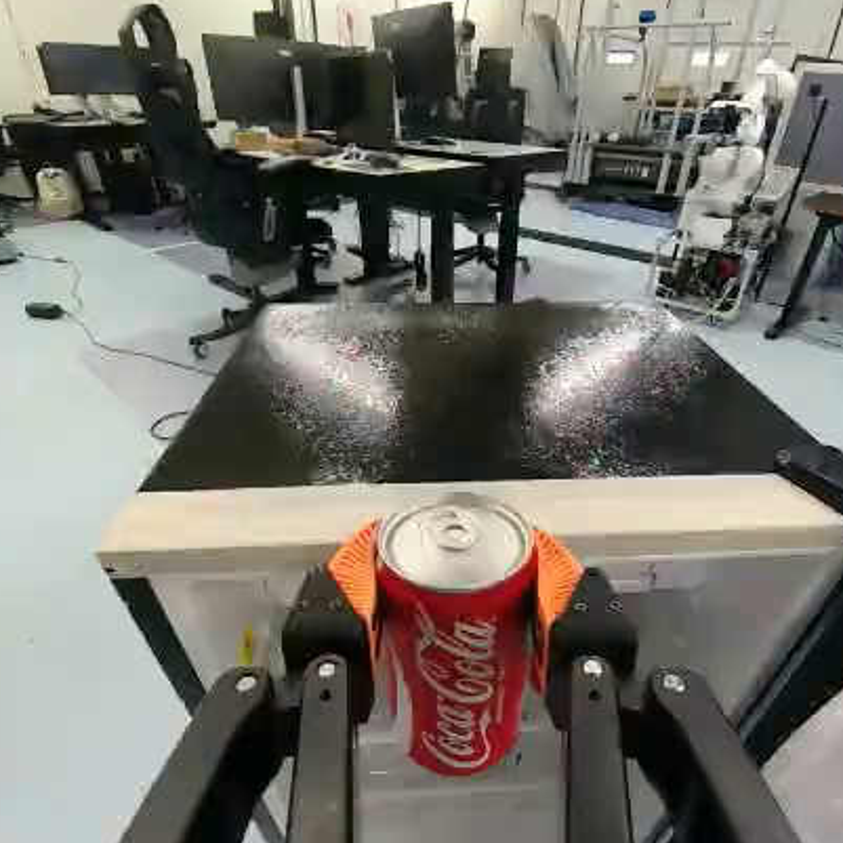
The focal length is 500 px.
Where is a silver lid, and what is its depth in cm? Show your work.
Pixel: (463, 541)
Edges: (379, 542), (530, 542)
Apparent size = 530 − 379 = 151 px
Real size ≈ 5.3 cm
Distance = focal length × real size ÷ apparent size = 500 × 5.3 ÷ 151 = 17.5 cm
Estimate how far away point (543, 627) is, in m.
0.145
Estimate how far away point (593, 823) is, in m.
0.093
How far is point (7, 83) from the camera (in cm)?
405.2
